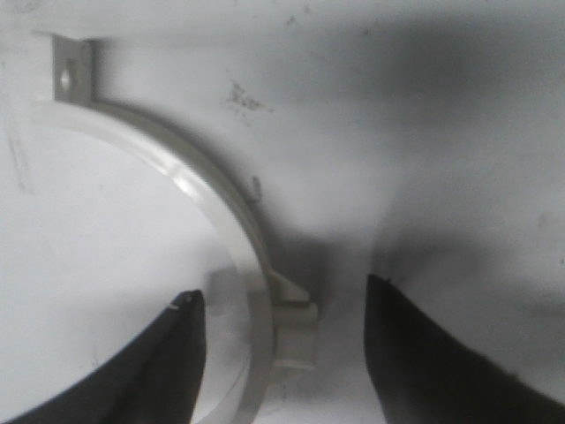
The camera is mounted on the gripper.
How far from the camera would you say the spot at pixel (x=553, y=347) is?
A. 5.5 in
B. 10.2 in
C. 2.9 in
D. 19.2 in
A
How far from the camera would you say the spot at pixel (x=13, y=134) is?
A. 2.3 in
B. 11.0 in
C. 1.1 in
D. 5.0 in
D
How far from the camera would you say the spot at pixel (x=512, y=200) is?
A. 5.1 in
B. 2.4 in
A
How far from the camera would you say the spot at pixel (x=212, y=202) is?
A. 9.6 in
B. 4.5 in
B
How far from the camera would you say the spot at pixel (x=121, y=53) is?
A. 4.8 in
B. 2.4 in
A
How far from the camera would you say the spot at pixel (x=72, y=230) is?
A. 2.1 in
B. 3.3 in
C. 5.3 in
C
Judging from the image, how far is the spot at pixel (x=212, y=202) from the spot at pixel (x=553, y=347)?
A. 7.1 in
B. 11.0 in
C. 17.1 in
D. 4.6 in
D
